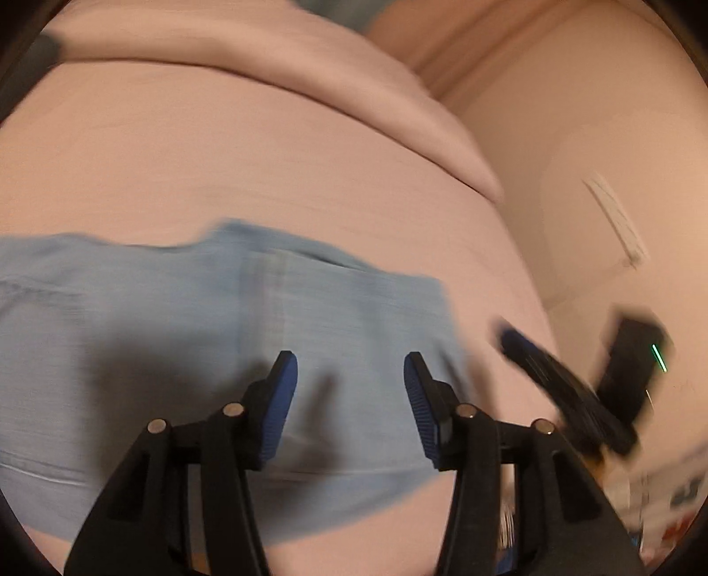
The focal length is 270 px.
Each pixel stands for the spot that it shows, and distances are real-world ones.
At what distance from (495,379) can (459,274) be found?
0.555 feet

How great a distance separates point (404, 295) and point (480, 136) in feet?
4.33

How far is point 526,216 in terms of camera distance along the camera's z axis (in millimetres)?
1003

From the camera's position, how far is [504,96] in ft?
3.39

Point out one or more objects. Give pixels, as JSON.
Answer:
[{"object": "light blue pants", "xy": [177, 332]}, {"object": "white strip", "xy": [615, 217]}, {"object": "pink bed", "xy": [221, 155]}]

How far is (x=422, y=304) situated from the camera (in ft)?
1.04

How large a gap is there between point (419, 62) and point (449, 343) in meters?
1.32

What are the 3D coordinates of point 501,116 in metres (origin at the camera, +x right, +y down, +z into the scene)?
(0.769, -0.898, 1.065)

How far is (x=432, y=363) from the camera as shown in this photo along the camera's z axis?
27.8 centimetres

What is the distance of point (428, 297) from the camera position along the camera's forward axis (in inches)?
13.04

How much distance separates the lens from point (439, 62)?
3.124 ft

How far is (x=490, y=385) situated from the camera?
1.053 ft

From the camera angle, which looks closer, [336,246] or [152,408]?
[152,408]

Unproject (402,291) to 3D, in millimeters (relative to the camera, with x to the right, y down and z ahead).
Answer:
(55, 3, 306)

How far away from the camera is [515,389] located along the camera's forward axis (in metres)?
0.35

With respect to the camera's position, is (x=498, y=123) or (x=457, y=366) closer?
(x=457, y=366)

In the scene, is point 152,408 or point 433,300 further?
point 433,300

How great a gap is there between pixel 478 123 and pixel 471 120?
0.05 meters
